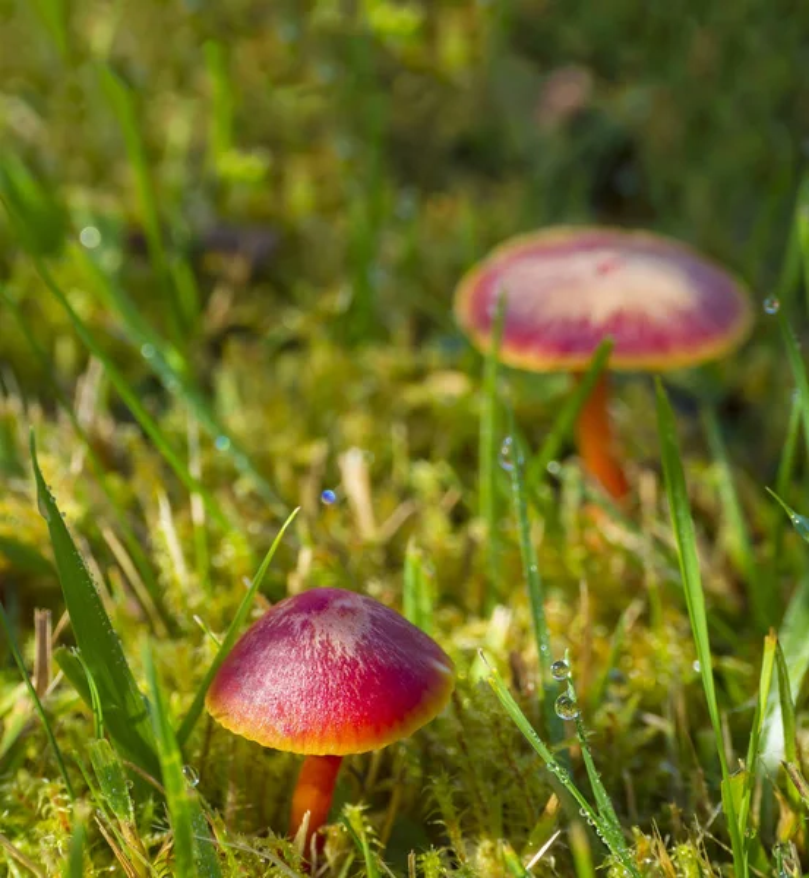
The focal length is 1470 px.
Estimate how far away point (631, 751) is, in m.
0.148
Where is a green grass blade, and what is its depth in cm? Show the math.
Pixel: (697, 599)
Edge pixels: (657, 379), (740, 875)
Apparent span = √((740 - 657)² + (875 - 379)²) = 503 px
True span ≈ 4.5 cm
Distance from the camera = focal length × true span / apparent span = 1470 × 4.5 / 503 = 13.2 cm
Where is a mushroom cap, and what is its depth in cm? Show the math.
Pixel: (604, 300)
Edge pixels: (455, 294), (751, 309)
Apparent span = √((751 - 455)² + (309 - 294)²) = 296 px
True span ≈ 3.6 cm
Distance from the camera = focal length × true span / apparent span = 1470 × 3.6 / 296 = 17.9 cm
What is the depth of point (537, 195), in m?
0.240
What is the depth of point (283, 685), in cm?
12.6
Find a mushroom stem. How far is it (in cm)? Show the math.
Pixel: (600, 441)
Edge pixels: (580, 375), (613, 498)
Apparent span = √((613 - 580)² + (498 - 375)²) = 127 px
True span ≈ 1.6 cm
Distance from the camera = focal length × true span / apparent span = 1470 × 1.6 / 127 = 18.5 cm
